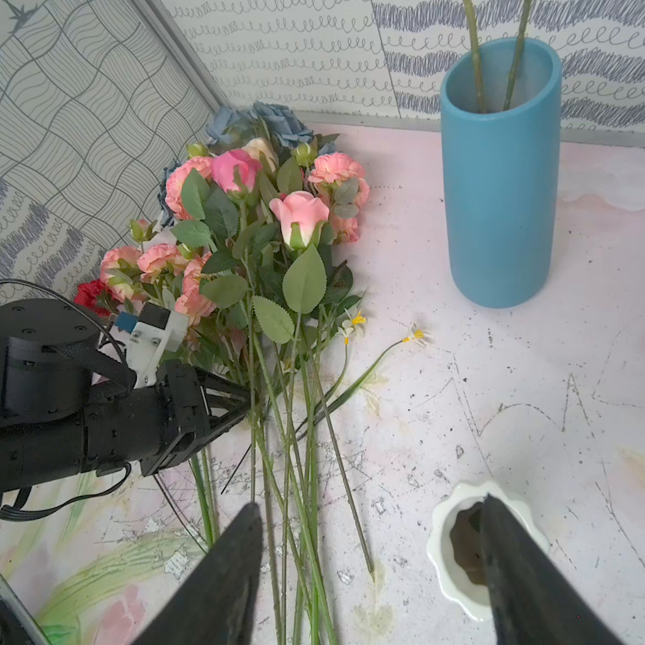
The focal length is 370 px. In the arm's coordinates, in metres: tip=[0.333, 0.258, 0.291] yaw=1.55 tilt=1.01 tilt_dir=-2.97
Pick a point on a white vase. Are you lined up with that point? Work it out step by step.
White vase: pixel (438, 535)
Going straight down, the gripper lands at: (428, 529)
Gap right in the image ≈ 0.005 m
Gap up in the image ≈ -0.002 m
Image right, in the arm's axes = (cos(yaw), sin(yaw)) = (cos(1.55), sin(1.55)) = (0.021, 1.000)
Image up, in the arm's axes = (-sin(yaw), cos(yaw)) = (-1.000, 0.021)
Move = gap right * image right + gap up * image up = 0.005 * (0.021, 1.000) + (-0.002) * (-1.000, 0.021) = (0.002, 0.005) m
Goal = tip + move = (0.333, 0.258) + (0.002, 0.005) = (0.335, 0.263) m
Distance to move = sqrt(0.002^2 + 0.005^2) = 0.005 m
Lined up (within 0.02 m)? 0.005 < 0.02, so yes
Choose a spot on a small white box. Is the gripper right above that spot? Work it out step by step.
Small white box: pixel (153, 334)
Going straight down, the gripper lands at: (428, 529)
Gap right in the image ≈ -0.261 m
Gap up in the image ≈ 0.155 m
Image right, in the arm's axes = (cos(yaw), sin(yaw)) = (cos(1.55), sin(1.55)) = (0.021, 1.000)
Image up, in the arm's axes = (-sin(yaw), cos(yaw)) = (-1.000, 0.021)
Move = gap right * image right + gap up * image up = -0.261 * (0.021, 1.000) + 0.155 * (-1.000, 0.021) = (-0.160, -0.258) m
Goal = tip + move = (0.333, 0.258) + (-0.160, -0.258) = (0.173, 0.000) m
Distance to move = sqrt((-0.160)^2 + (-0.258)^2) = 0.304 m
Lined up (within 0.02 m)? 0.304 >= 0.02, so no
